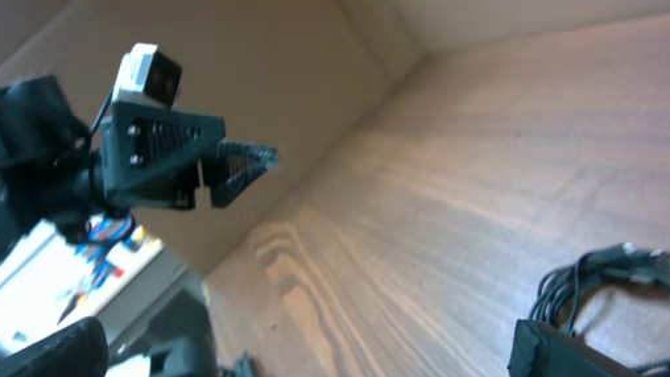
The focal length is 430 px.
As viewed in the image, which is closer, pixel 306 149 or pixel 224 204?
pixel 224 204

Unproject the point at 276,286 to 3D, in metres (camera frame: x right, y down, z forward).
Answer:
(-0.104, 0.174, 0.757)

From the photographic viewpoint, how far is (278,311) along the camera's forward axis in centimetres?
69.0

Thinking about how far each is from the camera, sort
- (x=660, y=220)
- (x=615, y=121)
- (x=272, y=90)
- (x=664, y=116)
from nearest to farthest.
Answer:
(x=660, y=220) → (x=664, y=116) → (x=615, y=121) → (x=272, y=90)

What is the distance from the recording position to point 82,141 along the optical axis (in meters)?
0.36

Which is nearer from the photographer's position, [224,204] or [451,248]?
[224,204]

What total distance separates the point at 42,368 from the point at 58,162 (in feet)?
1.08

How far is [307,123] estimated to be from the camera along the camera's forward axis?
103.8cm

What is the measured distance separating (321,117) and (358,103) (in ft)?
0.34

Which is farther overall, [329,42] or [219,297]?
[329,42]

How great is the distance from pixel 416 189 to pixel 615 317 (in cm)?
35.8

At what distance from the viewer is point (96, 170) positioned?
33.3 cm

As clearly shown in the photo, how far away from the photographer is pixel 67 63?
0.85 metres

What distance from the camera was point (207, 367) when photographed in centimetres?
43.8

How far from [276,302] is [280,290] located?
0.081 ft

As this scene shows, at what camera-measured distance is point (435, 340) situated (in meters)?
0.45

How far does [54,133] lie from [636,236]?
511 millimetres

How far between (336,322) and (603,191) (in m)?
0.35

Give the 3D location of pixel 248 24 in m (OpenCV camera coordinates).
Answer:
(-0.196, -0.372, 0.955)

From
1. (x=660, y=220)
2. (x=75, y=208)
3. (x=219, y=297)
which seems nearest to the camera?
(x=75, y=208)

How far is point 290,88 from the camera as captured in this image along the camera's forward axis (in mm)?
1012

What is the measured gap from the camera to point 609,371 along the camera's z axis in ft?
0.23

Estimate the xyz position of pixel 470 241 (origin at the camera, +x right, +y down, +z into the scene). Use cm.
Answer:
(16.2, 6.4, 52.4)
